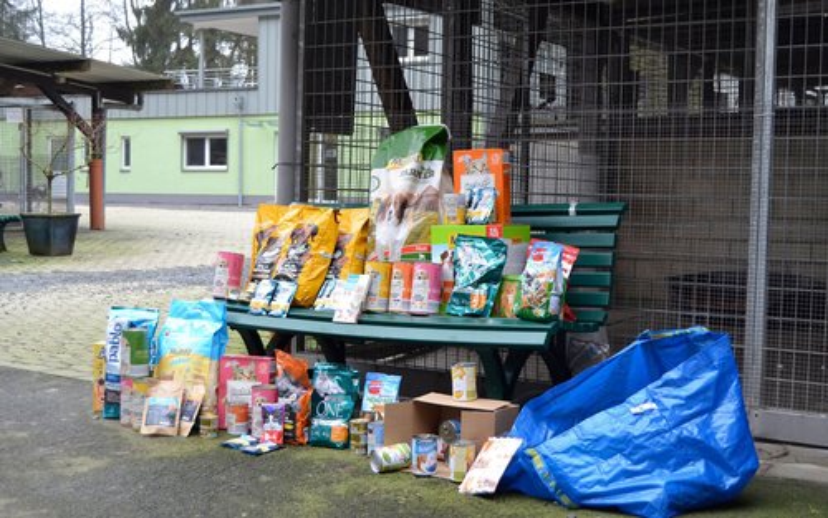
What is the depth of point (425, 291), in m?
4.844
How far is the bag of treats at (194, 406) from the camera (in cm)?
491.4
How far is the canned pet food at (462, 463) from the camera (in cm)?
414.5
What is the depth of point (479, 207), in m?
5.035
